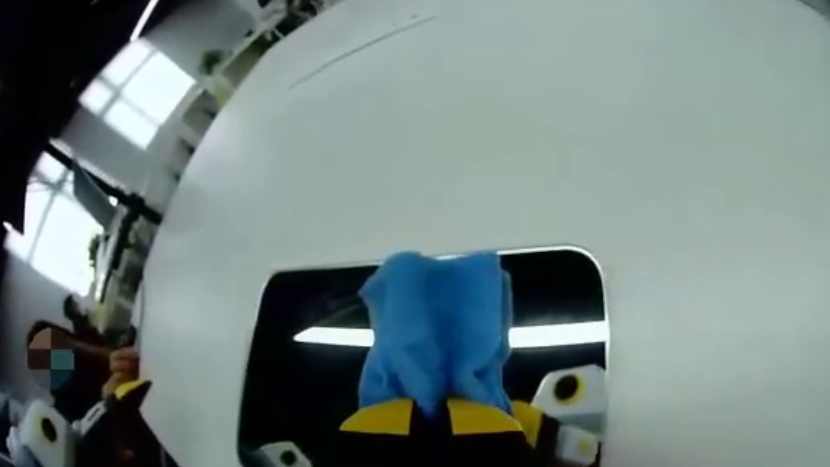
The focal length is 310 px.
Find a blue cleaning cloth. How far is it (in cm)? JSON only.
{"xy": [438, 313], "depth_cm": 11.9}
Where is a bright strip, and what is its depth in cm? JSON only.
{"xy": [590, 332], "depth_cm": 11.4}
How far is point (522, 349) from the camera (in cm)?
12.5
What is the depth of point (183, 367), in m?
0.271
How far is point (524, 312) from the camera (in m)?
0.132
